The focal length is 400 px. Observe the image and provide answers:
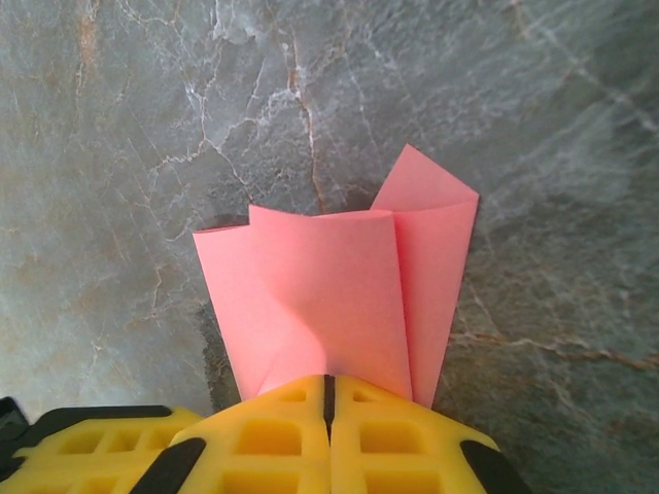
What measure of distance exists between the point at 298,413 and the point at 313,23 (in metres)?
0.07

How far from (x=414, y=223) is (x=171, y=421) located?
0.10 m

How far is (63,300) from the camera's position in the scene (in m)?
0.22

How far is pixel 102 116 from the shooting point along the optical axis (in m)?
0.13

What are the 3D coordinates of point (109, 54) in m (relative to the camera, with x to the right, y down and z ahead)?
(-0.063, -0.054, 0.113)

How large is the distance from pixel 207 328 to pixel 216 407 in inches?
1.25

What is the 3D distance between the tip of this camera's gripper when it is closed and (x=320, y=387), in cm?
1.3

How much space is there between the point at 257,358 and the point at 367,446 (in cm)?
4.7

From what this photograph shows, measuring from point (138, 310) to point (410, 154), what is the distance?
5.19 inches

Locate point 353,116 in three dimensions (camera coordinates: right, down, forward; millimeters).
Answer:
(3, -22, 70)

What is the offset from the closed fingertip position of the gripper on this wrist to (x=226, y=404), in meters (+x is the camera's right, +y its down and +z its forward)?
(-0.036, 0.018, 0.039)

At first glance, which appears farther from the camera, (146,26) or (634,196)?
(146,26)

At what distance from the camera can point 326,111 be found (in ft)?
0.24

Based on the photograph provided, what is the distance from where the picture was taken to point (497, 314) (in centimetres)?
6.4

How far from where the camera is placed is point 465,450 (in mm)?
61

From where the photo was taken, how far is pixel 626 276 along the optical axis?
0.05m

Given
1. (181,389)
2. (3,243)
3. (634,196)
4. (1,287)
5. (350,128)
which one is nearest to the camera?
(634,196)

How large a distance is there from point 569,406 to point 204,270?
9.1 cm

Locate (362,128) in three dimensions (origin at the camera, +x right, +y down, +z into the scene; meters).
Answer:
(0.005, -0.020, 0.069)

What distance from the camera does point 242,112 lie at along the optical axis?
0.09 m

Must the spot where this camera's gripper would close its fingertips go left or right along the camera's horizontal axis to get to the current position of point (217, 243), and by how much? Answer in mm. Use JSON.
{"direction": "left", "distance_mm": 30}

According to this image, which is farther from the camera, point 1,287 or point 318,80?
point 1,287

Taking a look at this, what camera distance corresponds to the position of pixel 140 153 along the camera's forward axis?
118 mm

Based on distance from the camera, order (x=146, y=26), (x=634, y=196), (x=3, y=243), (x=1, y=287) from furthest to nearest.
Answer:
(x=1, y=287)
(x=3, y=243)
(x=146, y=26)
(x=634, y=196)

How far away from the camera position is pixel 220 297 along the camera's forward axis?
112mm

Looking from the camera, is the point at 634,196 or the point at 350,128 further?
the point at 350,128

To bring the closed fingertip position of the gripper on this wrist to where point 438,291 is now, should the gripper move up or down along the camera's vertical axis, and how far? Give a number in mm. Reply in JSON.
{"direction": "up", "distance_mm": 27}
